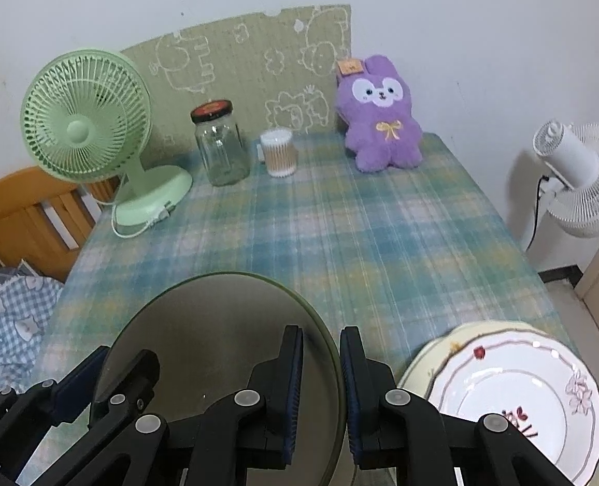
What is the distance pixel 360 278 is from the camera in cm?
36.6

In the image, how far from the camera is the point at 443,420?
0.219 ft

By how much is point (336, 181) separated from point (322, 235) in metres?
0.128

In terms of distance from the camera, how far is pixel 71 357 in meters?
0.324

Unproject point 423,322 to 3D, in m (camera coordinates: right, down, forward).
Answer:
(0.130, 0.083, 0.311)

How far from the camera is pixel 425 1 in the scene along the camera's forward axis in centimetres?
43.4

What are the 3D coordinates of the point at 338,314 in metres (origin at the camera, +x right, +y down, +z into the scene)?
(0.042, 0.077, 0.335)

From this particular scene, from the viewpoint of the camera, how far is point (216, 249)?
1.427 ft

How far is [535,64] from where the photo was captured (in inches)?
19.33

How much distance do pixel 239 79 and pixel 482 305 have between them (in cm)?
55.2

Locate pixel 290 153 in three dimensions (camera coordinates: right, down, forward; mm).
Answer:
(-15, -150, 524)

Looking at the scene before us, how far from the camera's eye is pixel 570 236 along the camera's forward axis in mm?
898

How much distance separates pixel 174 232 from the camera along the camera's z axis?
0.475 m

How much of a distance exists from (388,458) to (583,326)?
145.2 centimetres

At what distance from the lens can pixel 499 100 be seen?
56.6 centimetres

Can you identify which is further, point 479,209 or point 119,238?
point 119,238

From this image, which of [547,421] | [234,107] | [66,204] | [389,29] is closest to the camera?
[547,421]

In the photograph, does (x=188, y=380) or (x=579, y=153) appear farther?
(x=579, y=153)

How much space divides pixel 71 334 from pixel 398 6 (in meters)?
0.756

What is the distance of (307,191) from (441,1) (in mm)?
460

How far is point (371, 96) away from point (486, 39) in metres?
0.314

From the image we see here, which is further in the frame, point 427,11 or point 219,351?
point 427,11

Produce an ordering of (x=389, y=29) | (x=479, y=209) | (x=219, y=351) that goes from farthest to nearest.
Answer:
1. (x=389, y=29)
2. (x=479, y=209)
3. (x=219, y=351)
